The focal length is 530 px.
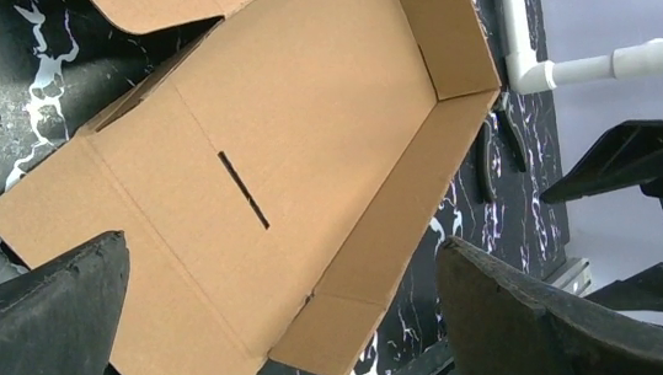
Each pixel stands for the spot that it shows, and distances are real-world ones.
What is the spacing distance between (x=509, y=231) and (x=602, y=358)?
591mm

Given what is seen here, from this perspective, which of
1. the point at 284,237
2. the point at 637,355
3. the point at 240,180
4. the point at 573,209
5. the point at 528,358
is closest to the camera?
the point at 637,355

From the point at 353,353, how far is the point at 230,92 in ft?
0.56

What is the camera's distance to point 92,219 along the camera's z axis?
0.25 m

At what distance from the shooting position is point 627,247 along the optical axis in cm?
80.5

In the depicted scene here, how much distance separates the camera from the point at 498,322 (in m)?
0.10

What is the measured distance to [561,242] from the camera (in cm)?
78.1

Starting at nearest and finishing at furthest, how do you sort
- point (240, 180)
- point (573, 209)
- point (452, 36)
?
point (240, 180), point (452, 36), point (573, 209)

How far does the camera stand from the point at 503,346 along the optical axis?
0.10 meters

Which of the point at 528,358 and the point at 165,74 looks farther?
the point at 165,74

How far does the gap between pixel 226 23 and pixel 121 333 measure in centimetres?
18.9

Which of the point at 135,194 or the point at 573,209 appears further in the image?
the point at 573,209

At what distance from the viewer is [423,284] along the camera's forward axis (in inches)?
19.13

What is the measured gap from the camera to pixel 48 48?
237 mm

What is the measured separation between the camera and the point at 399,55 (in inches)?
18.53

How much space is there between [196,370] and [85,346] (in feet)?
0.60

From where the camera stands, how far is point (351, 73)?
41.6 centimetres

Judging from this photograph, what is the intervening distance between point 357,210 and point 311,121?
0.266 feet

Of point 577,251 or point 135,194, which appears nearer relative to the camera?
point 135,194

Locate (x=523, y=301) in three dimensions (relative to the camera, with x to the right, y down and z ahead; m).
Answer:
(0.033, 0.020, 0.096)

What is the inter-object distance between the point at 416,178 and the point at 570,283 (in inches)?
18.87

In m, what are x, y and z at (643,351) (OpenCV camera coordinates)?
(0.039, 0.020, 0.070)

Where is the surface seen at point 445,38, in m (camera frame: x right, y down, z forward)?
(0.101, -0.132, 0.480)
